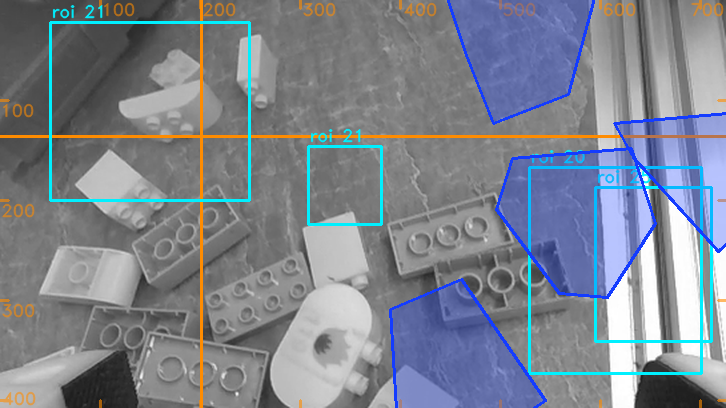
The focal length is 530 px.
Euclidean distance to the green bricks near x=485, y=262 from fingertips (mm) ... 191
